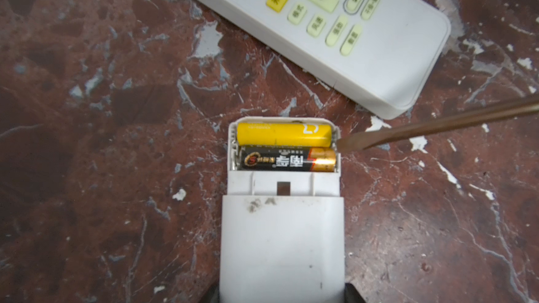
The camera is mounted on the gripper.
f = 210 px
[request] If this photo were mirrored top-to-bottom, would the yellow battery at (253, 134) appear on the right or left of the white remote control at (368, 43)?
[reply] left
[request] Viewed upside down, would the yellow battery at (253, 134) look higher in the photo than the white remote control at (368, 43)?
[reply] yes
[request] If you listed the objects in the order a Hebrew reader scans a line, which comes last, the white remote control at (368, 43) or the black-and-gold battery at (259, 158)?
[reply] the black-and-gold battery
